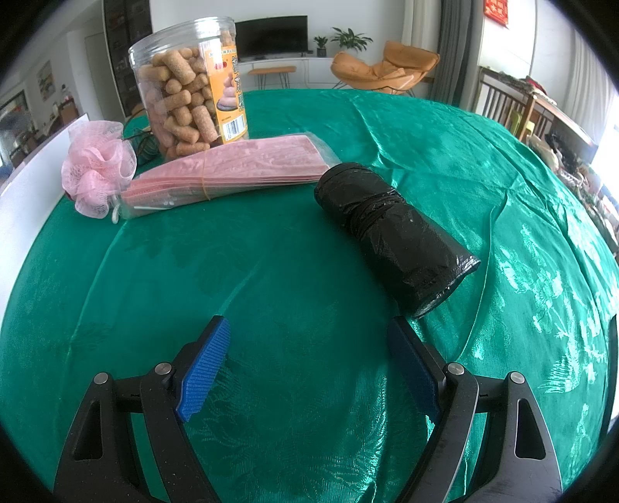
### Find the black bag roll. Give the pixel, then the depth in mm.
394,231, 113 mm

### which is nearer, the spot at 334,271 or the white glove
Not visible

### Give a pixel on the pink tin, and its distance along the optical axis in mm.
No pink tin in view

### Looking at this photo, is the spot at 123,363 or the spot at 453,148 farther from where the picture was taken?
spot at 453,148

